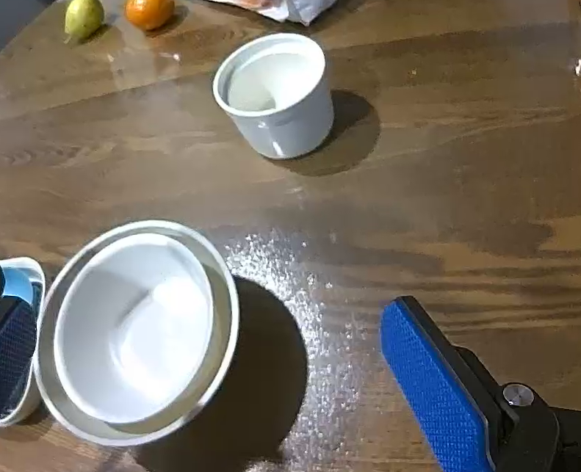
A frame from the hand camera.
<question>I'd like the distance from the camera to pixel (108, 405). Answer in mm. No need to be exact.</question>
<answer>242 mm</answer>
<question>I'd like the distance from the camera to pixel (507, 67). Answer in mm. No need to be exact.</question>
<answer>327 mm</answer>
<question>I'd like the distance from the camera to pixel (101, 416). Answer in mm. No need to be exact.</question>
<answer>224 mm</answer>
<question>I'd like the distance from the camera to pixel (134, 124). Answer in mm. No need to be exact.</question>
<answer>421 mm</answer>
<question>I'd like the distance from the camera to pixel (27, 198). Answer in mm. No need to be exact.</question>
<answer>416 mm</answer>
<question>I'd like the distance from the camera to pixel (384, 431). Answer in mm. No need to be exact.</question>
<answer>237 mm</answer>
